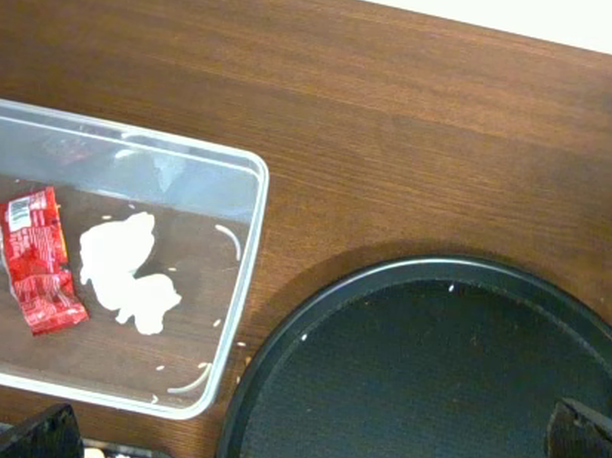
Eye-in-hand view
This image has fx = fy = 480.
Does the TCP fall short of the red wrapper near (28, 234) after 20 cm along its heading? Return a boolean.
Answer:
true
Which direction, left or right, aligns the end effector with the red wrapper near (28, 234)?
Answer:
left
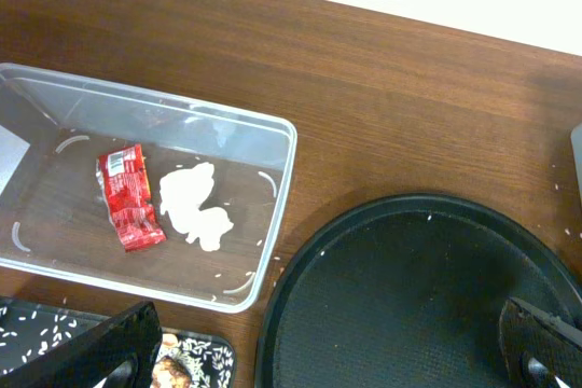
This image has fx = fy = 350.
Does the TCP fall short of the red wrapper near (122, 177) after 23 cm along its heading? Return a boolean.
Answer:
true
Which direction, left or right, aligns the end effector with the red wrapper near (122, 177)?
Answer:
left
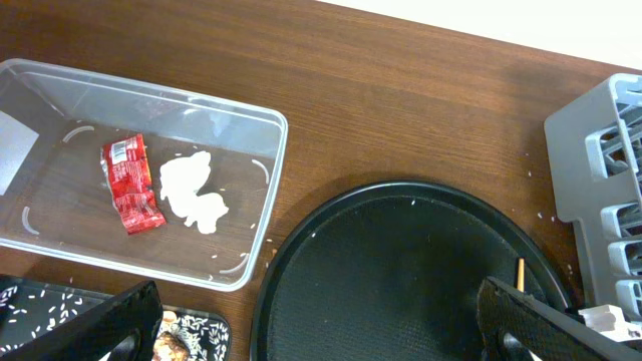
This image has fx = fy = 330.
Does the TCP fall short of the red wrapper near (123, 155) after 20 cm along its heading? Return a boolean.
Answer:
true
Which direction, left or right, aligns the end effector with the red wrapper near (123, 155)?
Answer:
left
